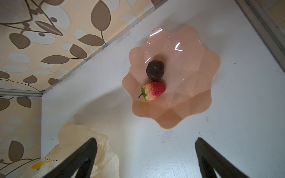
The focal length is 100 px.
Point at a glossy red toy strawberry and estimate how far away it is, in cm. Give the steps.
Pixel: (154, 90)
Opposite edges: (140, 90), (163, 92)
Size in pixels = sqrt((163 - 140)^2 + (92 - 90)^2) = 23 px
Actual size ≈ 6.9 cm
Distance = focal length * actual size / size in pixels = 100 * 6.9 / 23 = 30.0 cm
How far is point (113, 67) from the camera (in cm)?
43.4
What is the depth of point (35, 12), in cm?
31.6
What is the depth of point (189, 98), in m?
0.26
